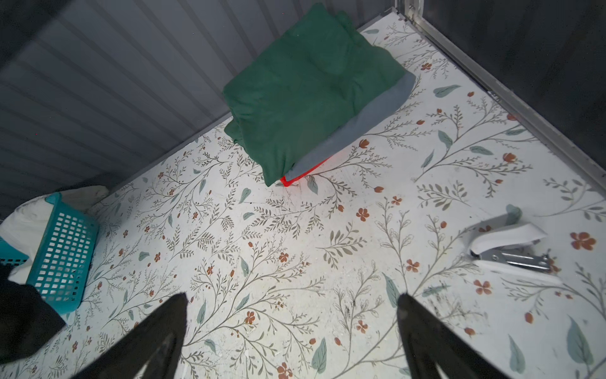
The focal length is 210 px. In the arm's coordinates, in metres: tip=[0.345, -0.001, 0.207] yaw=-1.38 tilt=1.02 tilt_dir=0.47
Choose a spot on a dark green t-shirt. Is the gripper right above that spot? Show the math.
Dark green t-shirt: pixel (311, 88)
Spot straight below the gripper: (356, 305)
Error right in the image ≈ -0.009 m
Error up in the image ≈ 0.242 m
Image right, in the arm's axes = (cos(yaw), sin(yaw)) = (cos(-1.38), sin(-1.38)) = (0.190, -0.982)
Image up, in the arm's axes = (-sin(yaw), cos(yaw)) = (0.982, 0.190)
Move = error right · image right + error up · image up = -0.009 · (0.190, -0.982) + 0.242 · (0.982, 0.190) = (0.236, 0.055) m
Target = tip + move = (0.345, -0.001) + (0.236, 0.055) = (0.581, 0.054) m
Distance to move = √(0.236² + 0.055²) = 0.242 m
Lined up (within 0.02 m)? 0.242 ≥ 0.02, so no
